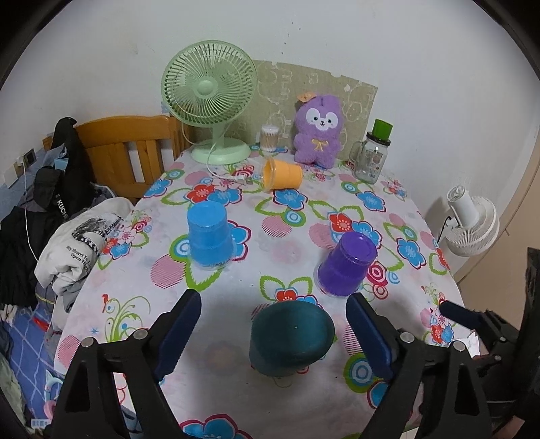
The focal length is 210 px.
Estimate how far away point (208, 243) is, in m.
0.26
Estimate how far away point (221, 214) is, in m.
0.26
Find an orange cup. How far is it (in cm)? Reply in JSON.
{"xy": [280, 174], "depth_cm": 41.2}
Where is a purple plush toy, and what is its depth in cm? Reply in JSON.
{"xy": [319, 119], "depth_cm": 50.2}
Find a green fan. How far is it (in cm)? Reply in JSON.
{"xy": [209, 83], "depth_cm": 32.9}
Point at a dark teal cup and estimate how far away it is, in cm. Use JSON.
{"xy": [293, 334], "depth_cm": 13.8}
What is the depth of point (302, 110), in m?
0.51
